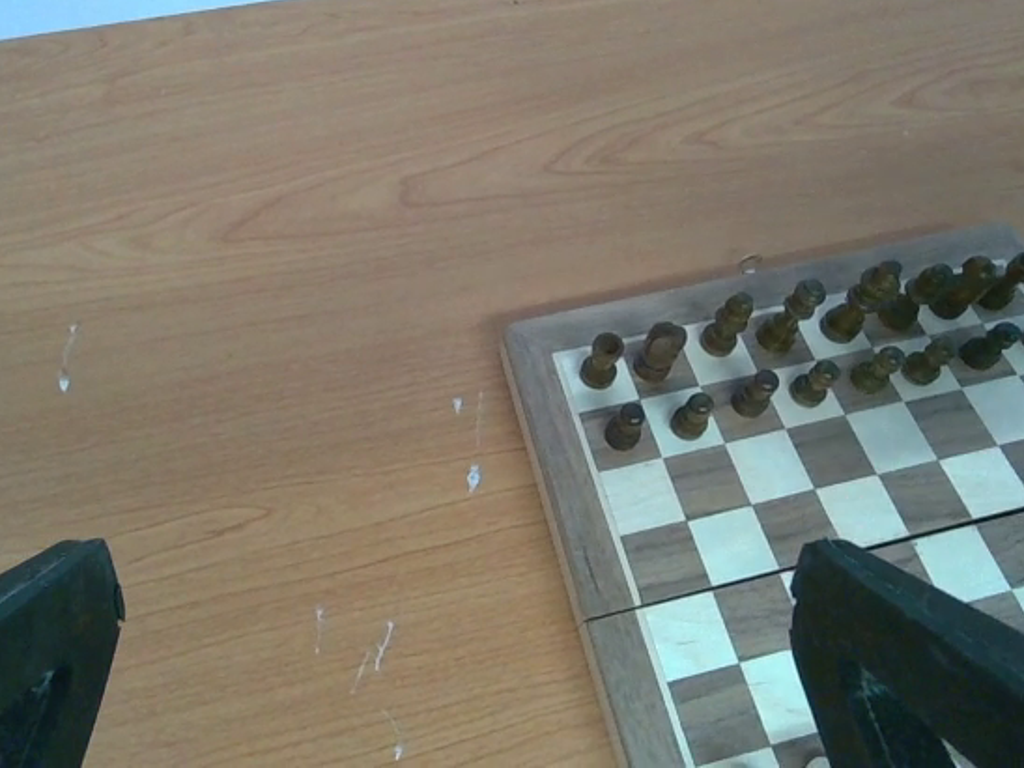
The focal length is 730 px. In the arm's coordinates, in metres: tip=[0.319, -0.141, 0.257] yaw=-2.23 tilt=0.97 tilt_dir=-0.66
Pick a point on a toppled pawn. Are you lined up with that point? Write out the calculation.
Toppled pawn: pixel (598, 370)
Where the gripper would land if it went straight down: (450, 702)
Gap right in the picture: about 0.068 m
Gap up in the picture: about 0.135 m
Picture right, in the arm's axes = (cos(yaw), sin(yaw)) = (cos(-2.23), sin(-2.23)) = (-0.612, -0.790)
Picture up, in the arm's axes = (-sin(yaw), cos(yaw)) = (0.790, -0.612)
Move = gap right * picture right + gap up * picture up = 0.068 * (-0.612, -0.790) + 0.135 * (0.790, -0.612) = (0.065, -0.136) m
Target = tip + move = (0.319, -0.141) + (0.065, -0.136) = (0.384, -0.277) m
Distance to move = sqrt(0.065^2 + (-0.136)^2) = 0.151 m
Lined up (within 0.02 m)? 0.151 >= 0.02, so no
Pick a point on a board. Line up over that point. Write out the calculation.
Board: pixel (666, 524)
Where the gripper would land if it went straight down: (450, 702)
Gap right in the picture: about 0.093 m
Gap up in the picture: about 0.067 m
Picture right, in the arm's axes = (cos(yaw), sin(yaw)) = (cos(-2.23), sin(-2.23)) = (-0.612, -0.790)
Picture up, in the arm's axes = (-sin(yaw), cos(yaw)) = (0.790, -0.612)
Move = gap right * picture right + gap up * picture up = 0.093 * (-0.612, -0.790) + 0.067 * (0.790, -0.612) = (-0.004, -0.114) m
Target = tip + move = (0.319, -0.141) + (-0.004, -0.114) = (0.315, -0.255) m
Distance to move = sqrt((-0.004)^2 + (-0.114)^2) = 0.114 m
Already lined up (within 0.02 m)? 0.114 >= 0.02, so no
